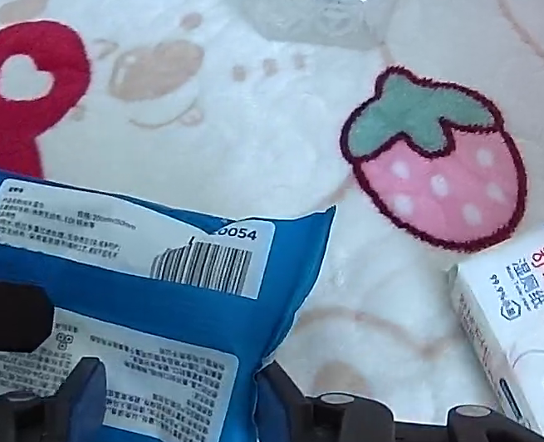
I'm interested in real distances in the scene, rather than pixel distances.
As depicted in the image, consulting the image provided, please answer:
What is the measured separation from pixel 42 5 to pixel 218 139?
159 mm

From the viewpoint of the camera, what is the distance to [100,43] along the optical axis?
0.960 feet

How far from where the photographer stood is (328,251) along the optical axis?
0.206 metres

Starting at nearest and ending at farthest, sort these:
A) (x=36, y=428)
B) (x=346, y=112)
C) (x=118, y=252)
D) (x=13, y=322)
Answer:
(x=36, y=428) → (x=13, y=322) → (x=118, y=252) → (x=346, y=112)

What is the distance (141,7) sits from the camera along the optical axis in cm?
30.1

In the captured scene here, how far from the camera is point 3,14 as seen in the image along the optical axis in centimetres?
32.3

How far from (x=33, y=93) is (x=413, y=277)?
0.659ft

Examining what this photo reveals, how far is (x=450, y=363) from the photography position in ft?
0.575

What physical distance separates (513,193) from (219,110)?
121 mm

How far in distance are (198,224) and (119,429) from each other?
0.181 feet

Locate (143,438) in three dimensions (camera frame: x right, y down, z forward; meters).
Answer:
(-0.029, 0.051, 0.137)

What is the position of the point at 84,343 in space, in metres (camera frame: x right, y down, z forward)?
(-0.047, 0.031, 0.149)

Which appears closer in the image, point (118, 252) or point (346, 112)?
point (118, 252)

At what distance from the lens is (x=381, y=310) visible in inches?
7.48

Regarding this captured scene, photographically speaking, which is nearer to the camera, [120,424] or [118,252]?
[120,424]

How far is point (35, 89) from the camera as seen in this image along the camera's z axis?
0.285 m

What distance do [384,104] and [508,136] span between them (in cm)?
5.0

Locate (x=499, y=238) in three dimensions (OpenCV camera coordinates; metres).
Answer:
(0.076, 0.006, 0.195)

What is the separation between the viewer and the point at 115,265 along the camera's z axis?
15.7 centimetres

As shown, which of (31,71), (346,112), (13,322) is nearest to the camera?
(13,322)

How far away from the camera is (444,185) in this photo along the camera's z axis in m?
0.210

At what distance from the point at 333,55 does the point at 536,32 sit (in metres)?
0.089

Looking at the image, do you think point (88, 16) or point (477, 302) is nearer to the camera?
point (477, 302)
